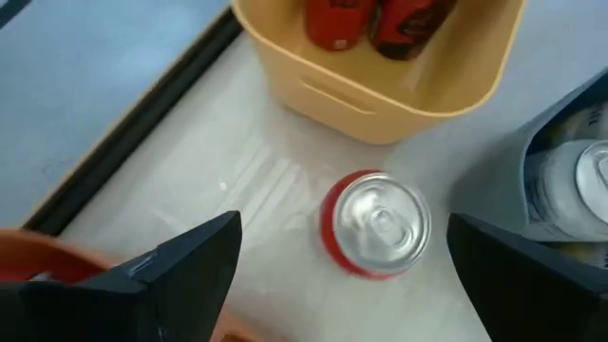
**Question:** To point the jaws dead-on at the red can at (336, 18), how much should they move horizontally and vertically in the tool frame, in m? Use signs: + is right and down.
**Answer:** 0.016, -0.093

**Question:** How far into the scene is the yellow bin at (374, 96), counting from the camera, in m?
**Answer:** 0.190

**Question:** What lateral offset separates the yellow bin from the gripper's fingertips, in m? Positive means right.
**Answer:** 0.032

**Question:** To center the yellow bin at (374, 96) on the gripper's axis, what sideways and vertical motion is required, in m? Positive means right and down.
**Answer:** 0.032, -0.036

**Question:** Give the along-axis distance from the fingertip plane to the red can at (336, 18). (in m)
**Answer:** 0.210

